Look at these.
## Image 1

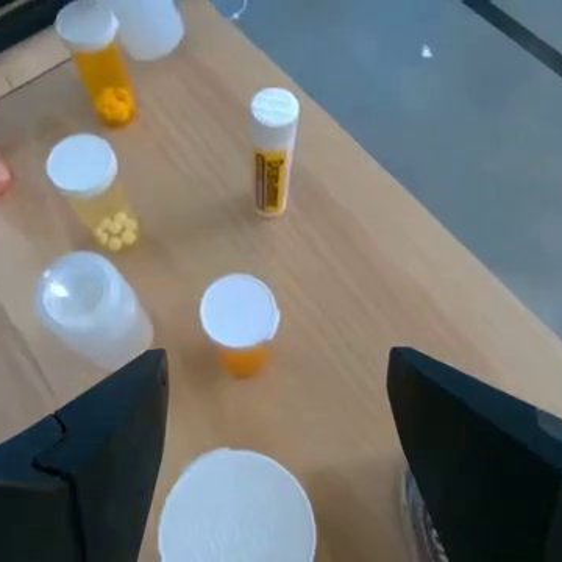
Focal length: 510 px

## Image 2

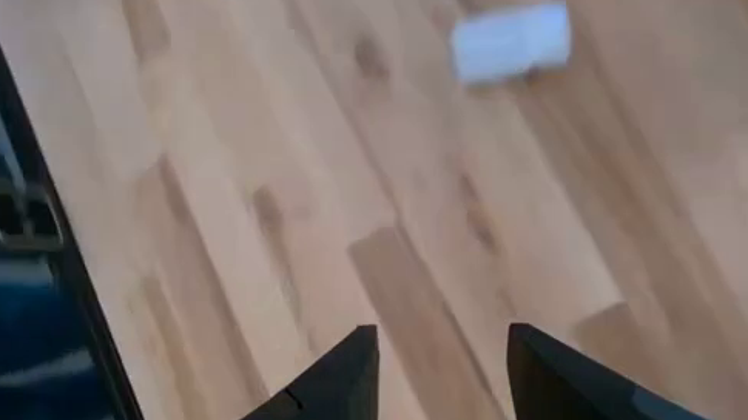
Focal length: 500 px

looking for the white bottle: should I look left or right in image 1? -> left
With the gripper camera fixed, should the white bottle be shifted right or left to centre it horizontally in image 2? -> left
